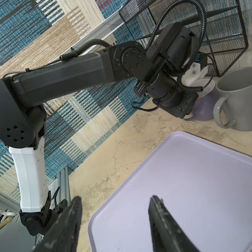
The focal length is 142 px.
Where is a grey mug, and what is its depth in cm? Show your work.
Pixel: (239, 100)
Edge pixels: (237, 70), (243, 131)
Apparent size = √((243 - 237)² + (131 - 70)²) = 61 px
Real size ≈ 13.4 cm
Distance = focal length × real size / apparent size = 142 × 13.4 / 61 = 31.2 cm
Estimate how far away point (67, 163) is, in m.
0.758
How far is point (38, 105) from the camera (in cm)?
26.9
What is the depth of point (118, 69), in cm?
25.2
